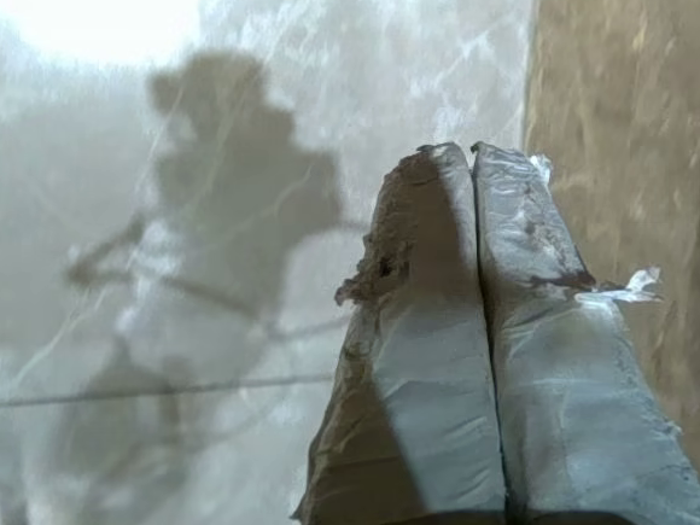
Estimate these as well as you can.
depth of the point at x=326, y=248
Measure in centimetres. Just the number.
59

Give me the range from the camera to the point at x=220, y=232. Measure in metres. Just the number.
0.57

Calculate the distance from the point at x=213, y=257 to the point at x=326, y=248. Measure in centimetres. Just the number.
8

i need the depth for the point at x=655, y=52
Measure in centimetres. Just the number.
45

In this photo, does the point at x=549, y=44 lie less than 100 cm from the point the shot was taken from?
yes

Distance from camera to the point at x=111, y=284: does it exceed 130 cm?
no

